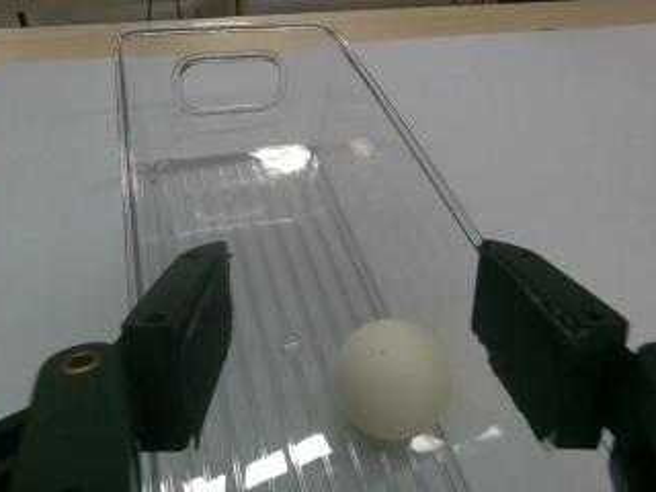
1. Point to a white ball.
(392, 376)
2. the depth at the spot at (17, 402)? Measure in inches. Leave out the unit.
6.2
